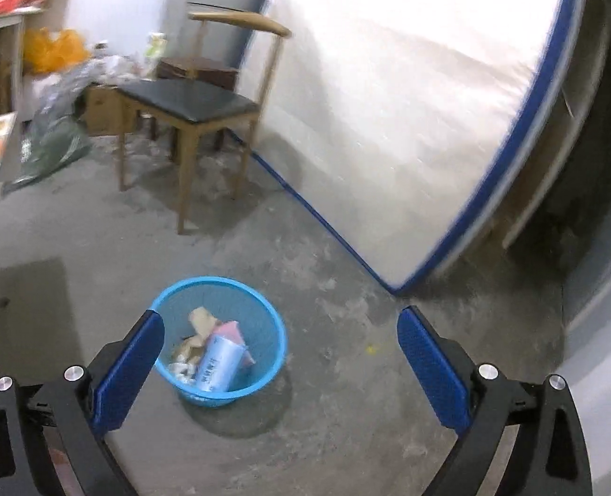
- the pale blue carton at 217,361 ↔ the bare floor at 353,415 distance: 38.2 centimetres
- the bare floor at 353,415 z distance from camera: 65.5 centimetres
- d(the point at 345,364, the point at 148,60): 190.9 centimetres
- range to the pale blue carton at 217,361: 53.5 centimetres
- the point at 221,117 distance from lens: 73.4 centimetres
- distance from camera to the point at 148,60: 131.6 centimetres
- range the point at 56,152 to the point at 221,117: 82.6 centimetres
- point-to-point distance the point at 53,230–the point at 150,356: 98.2 centimetres
